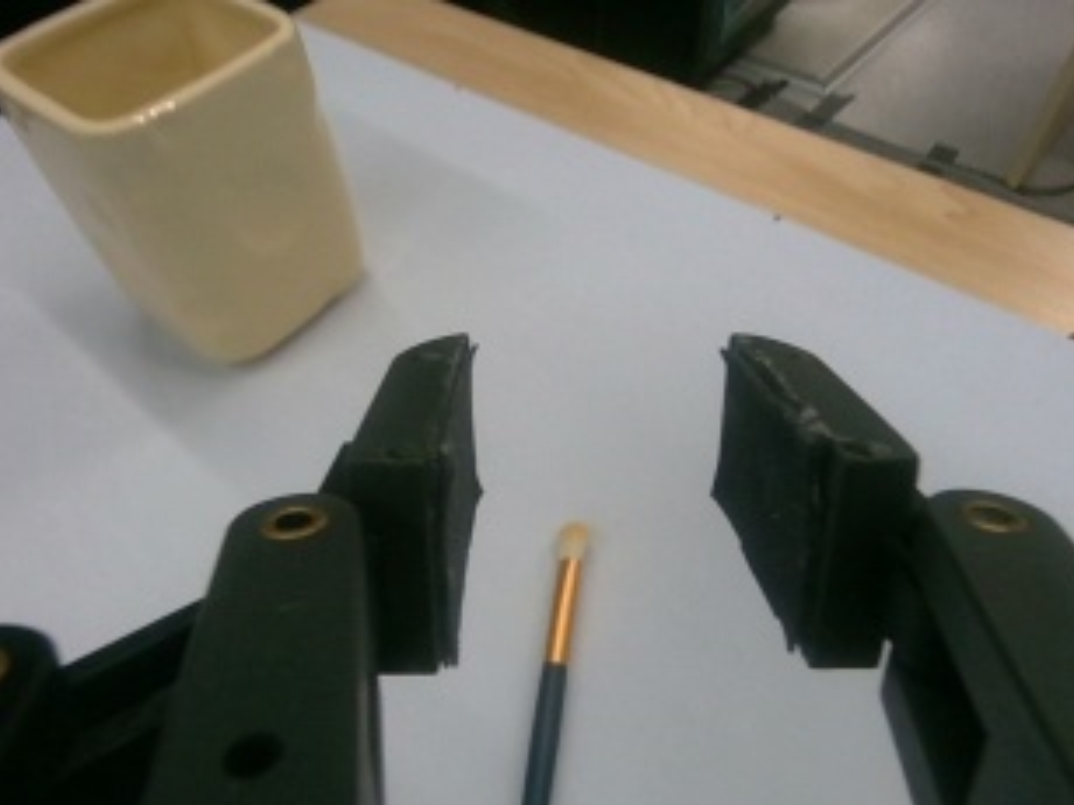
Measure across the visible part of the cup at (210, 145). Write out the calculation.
Real size ~ 9.8 cm
Endpoints: (84, 230), (314, 77)
Apparent size = sqrt((314 - 84)**2 + (230 - 77)**2) = 276 px
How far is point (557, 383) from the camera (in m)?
0.297
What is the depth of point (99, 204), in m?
0.243
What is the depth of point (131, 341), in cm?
32.1
